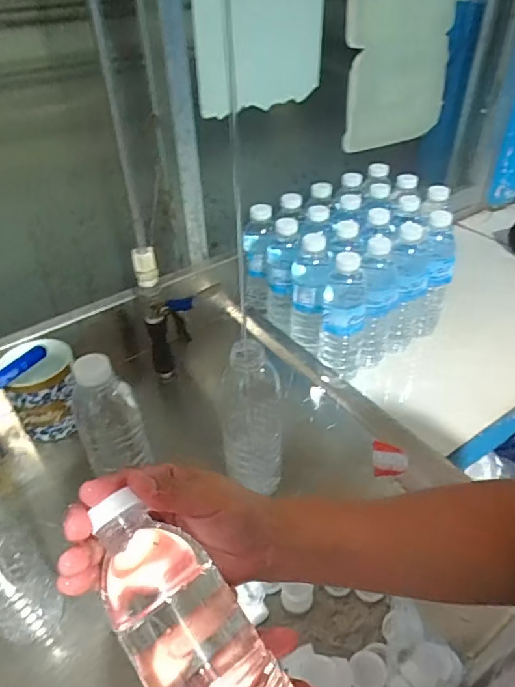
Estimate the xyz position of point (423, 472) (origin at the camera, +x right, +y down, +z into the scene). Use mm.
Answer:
(195, 151, 589)

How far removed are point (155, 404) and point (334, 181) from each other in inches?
18.48

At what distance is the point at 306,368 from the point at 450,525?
41.7 centimetres

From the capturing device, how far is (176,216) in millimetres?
776

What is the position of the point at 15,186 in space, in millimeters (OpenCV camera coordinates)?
(-315, -204, 666)

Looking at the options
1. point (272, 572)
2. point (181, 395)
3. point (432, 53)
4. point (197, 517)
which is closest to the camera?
point (197, 517)

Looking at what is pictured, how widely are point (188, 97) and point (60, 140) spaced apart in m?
0.27

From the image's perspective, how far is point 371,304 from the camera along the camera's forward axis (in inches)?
27.82

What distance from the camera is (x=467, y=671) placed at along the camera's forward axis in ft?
1.40

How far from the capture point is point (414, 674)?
16.02 inches

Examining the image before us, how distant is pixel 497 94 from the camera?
1.13 metres

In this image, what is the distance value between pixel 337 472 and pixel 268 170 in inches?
18.78

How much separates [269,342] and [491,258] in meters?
0.54

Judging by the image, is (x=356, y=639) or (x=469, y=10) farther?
(x=469, y=10)

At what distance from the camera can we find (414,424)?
68.4 cm

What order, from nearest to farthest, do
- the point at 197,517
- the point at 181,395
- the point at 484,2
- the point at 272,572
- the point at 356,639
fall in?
the point at 197,517 < the point at 272,572 < the point at 356,639 < the point at 181,395 < the point at 484,2

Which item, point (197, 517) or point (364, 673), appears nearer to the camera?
point (197, 517)

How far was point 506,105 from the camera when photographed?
1138mm

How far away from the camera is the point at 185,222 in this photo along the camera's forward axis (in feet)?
2.51

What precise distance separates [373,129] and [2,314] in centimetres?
65.2

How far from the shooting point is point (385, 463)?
60.4cm

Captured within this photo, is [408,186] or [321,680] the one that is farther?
[408,186]

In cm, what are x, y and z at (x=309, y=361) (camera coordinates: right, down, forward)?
(7.7, 2.7, 75.2)
